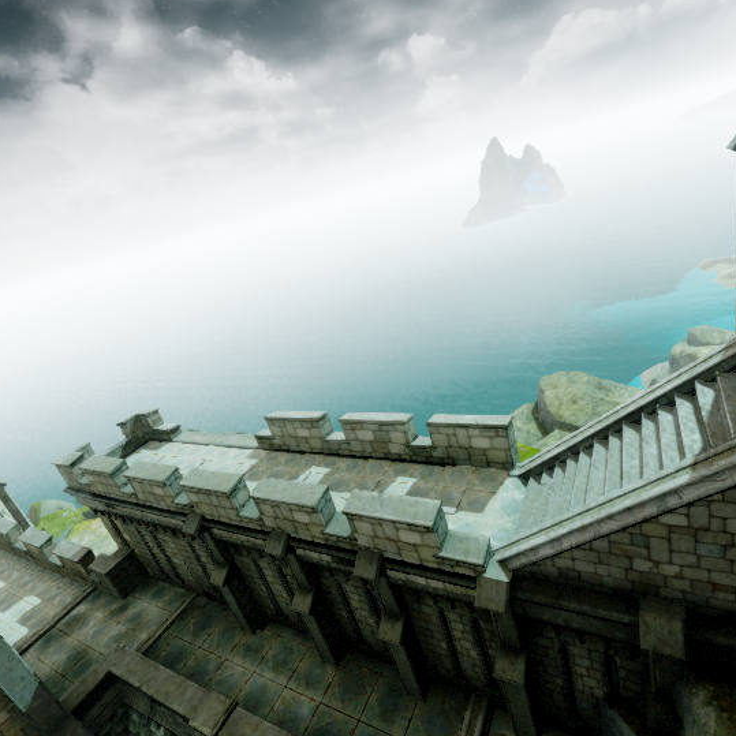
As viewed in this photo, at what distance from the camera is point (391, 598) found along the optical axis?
1060cm

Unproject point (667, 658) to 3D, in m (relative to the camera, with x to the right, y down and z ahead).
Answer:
(5.12, 4.94, 7.35)

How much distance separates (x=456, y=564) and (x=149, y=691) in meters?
11.0

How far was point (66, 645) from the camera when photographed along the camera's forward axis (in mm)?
17150

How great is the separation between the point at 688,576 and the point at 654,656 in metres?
1.84

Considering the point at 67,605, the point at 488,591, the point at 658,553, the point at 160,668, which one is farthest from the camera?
the point at 67,605

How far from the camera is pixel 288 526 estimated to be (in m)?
11.5

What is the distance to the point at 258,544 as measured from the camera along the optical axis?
12.7 metres

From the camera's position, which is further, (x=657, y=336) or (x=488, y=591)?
(x=657, y=336)

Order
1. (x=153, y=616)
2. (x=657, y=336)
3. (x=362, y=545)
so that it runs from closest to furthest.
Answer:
(x=362, y=545)
(x=153, y=616)
(x=657, y=336)

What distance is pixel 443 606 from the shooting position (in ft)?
33.6

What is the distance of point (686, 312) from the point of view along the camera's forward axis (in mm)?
66282

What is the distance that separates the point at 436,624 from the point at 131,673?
33.7 ft

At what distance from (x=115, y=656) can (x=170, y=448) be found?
7.20 metres

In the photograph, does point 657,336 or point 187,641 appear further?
point 657,336

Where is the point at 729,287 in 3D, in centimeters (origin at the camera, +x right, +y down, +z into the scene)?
(5647, -1260, 6479)

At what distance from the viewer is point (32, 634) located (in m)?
18.0

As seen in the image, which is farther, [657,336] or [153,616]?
[657,336]

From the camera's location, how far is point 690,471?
6.31 m

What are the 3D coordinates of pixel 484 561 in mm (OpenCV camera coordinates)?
(2305, 3785, 8577)

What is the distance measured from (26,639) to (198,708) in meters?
9.97

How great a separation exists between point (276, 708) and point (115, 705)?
5898mm

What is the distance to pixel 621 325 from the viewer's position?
237 ft
